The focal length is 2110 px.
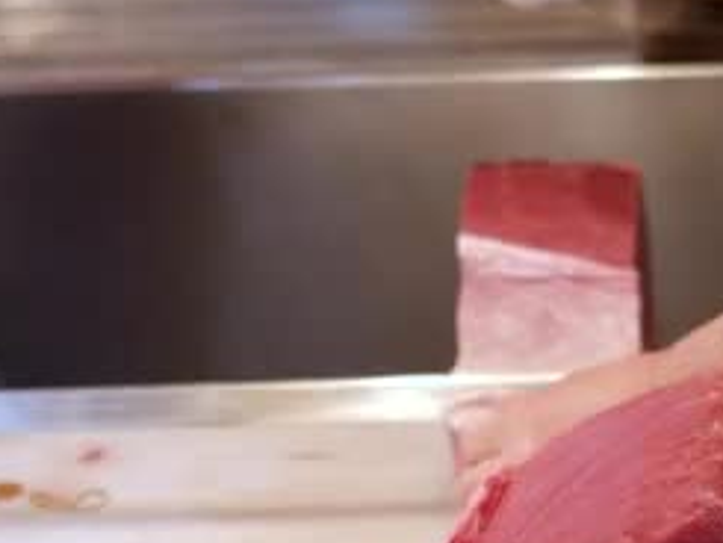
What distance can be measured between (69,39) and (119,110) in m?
0.23

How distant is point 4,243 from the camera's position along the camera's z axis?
206 cm

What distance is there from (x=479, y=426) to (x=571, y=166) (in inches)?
21.9

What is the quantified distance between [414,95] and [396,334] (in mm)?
236

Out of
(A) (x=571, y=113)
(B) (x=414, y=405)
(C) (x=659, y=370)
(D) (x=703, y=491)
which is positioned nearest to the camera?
(D) (x=703, y=491)

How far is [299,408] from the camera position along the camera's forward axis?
1501mm

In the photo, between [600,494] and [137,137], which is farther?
[137,137]

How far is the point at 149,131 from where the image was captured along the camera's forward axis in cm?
203

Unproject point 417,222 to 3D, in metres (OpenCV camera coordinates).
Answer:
(0.05, -0.05, 2.04)

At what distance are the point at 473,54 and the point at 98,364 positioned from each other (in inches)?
19.0

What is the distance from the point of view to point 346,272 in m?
2.05

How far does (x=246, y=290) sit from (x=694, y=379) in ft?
3.63

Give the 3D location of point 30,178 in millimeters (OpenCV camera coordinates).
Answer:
(-320, -90, 2052)

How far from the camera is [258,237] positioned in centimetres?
205

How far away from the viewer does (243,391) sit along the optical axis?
153 centimetres

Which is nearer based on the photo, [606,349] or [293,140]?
[606,349]

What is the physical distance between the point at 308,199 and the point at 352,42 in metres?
0.21

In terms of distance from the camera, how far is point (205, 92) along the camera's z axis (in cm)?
201

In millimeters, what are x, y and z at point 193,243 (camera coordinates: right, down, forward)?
(-164, -27, 2060)

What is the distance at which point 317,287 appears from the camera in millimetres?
2054

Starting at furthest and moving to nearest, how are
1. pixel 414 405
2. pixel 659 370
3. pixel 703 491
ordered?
pixel 414 405 → pixel 659 370 → pixel 703 491

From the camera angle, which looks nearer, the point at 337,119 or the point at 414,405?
the point at 414,405

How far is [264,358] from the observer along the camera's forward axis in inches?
81.5
